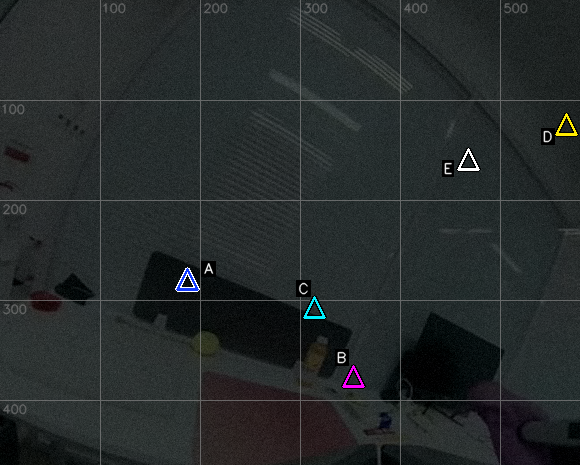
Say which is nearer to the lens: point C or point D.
That would be point C.

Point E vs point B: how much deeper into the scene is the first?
About 18.1 centimetres further away.

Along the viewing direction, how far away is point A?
Depth: 90.3 centimetres.

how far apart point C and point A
roughly 45.9 centimetres

